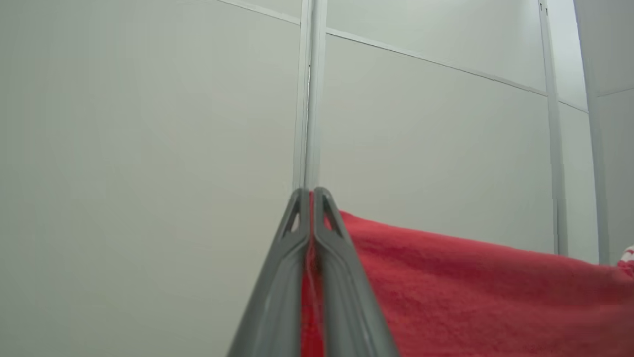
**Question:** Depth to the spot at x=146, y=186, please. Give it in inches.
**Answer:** 18.8 in

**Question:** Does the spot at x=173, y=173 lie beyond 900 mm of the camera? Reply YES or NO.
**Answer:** NO

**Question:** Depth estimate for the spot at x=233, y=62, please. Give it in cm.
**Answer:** 54.6 cm

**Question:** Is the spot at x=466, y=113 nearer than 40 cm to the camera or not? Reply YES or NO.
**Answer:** NO

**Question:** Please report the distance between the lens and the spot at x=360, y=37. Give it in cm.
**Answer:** 65.4 cm

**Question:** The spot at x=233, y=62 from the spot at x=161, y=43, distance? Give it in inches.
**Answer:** 5.4 in

